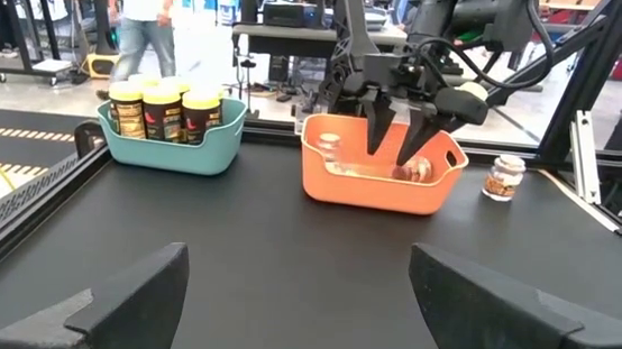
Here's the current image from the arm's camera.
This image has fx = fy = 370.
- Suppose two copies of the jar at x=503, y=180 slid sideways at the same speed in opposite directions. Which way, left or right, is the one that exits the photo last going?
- Left
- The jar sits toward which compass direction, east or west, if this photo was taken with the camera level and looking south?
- West
